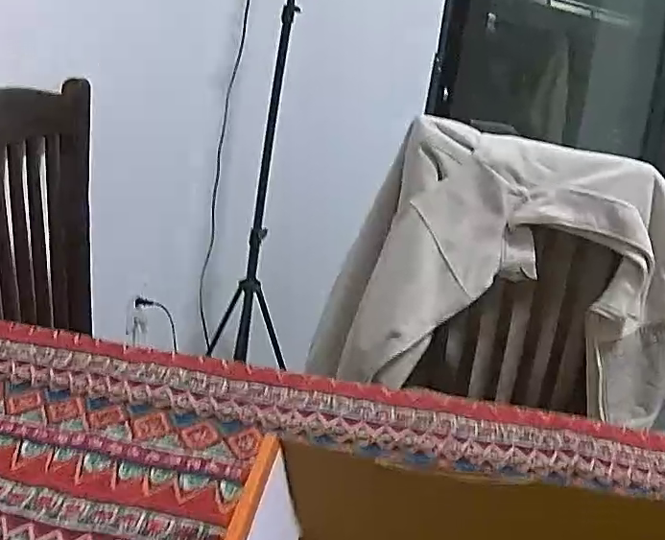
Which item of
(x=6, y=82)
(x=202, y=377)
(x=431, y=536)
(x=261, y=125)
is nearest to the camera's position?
(x=431, y=536)

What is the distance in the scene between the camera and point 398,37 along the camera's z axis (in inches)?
70.20

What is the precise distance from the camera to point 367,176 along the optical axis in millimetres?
1851

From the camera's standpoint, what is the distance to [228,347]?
1879mm

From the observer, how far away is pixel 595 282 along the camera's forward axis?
3.712ft

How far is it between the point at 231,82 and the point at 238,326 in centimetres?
62.8

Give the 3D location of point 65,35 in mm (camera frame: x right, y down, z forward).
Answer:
(-409, -372, 1017)

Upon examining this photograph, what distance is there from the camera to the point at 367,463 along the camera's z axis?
379 mm

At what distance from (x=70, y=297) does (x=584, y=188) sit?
0.841m

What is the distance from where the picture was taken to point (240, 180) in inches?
69.70

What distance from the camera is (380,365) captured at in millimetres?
1110

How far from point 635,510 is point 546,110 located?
1746mm

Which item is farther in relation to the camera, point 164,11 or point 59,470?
point 164,11

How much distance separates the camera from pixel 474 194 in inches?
44.16

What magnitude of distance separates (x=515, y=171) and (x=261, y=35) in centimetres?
83.6

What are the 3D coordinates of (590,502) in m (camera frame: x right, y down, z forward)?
(0.146, 0.128, 0.371)

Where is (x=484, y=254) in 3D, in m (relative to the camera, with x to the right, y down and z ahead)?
(0.239, -0.027, 1.124)

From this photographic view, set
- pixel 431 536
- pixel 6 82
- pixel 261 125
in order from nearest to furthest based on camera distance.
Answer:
1. pixel 431 536
2. pixel 6 82
3. pixel 261 125

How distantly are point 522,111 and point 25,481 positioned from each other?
1798mm

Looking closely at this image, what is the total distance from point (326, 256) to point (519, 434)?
131.8 centimetres

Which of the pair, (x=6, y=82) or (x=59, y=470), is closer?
(x=59, y=470)

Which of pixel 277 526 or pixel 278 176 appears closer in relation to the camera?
pixel 277 526

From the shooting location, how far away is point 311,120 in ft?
5.842
